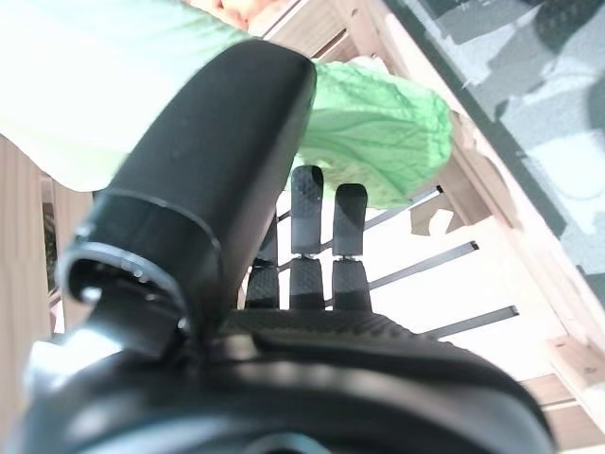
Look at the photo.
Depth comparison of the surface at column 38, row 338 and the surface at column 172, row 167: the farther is the surface at column 38, row 338.
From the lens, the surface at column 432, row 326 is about 328 millimeters away.
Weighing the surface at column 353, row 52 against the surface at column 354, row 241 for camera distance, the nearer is the surface at column 354, row 241.
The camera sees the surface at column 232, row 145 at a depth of 63 millimeters.
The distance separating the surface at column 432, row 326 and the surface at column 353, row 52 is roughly 355 millimeters.
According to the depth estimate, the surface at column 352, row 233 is 133 millimeters from the camera.
